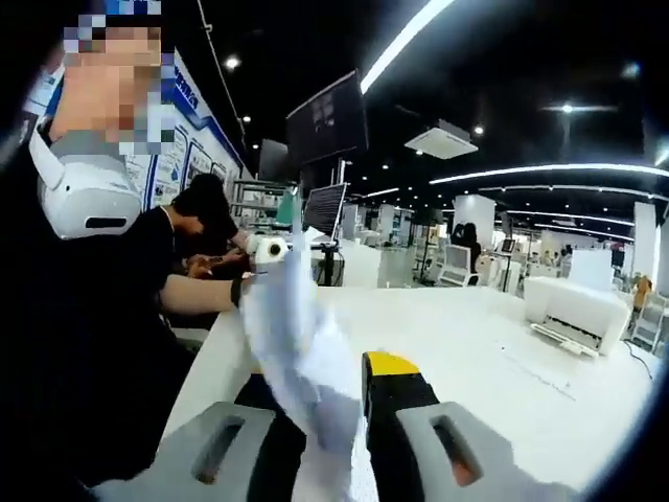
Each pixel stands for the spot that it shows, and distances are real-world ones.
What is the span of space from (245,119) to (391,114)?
92.23 inches

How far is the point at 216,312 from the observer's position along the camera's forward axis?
0.441 m

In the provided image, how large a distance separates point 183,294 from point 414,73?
2.840m

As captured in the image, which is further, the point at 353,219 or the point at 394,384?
the point at 353,219

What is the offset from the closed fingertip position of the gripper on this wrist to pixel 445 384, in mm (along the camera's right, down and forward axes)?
(161, 148, 139)

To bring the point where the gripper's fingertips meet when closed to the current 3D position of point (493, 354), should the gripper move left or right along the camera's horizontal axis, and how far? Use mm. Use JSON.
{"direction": "right", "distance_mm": 322}

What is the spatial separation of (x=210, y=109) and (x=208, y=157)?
2.553ft

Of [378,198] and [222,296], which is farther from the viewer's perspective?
[378,198]

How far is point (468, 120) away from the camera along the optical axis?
92.64 inches

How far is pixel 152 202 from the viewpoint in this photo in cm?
146.1

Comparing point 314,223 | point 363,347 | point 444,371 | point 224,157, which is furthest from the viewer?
point 224,157

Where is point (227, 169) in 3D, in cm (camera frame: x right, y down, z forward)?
(-224.9, -174.9, 394.4)

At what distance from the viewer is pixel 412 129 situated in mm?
3117

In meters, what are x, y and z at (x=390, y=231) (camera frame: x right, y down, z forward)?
(1.303, -0.529, 5.091)

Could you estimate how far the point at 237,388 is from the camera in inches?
9.01

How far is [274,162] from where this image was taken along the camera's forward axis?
1579 mm

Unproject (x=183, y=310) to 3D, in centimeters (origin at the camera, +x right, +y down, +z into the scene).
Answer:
(-35.1, 13.0, 40.8)

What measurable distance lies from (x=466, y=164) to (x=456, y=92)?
2.414m

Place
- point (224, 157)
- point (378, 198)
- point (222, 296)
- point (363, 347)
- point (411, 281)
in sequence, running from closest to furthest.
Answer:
point (363, 347), point (222, 296), point (224, 157), point (411, 281), point (378, 198)

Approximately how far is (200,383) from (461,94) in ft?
10.605

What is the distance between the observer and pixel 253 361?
0.298m

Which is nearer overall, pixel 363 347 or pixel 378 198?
pixel 363 347

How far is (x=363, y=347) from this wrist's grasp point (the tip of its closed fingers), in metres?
0.285

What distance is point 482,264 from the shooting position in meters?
2.932

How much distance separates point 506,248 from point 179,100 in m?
4.711

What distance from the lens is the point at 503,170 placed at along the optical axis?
3.276 m

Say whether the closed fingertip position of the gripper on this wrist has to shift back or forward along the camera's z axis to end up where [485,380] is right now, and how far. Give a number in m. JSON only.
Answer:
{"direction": "forward", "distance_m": 0.131}
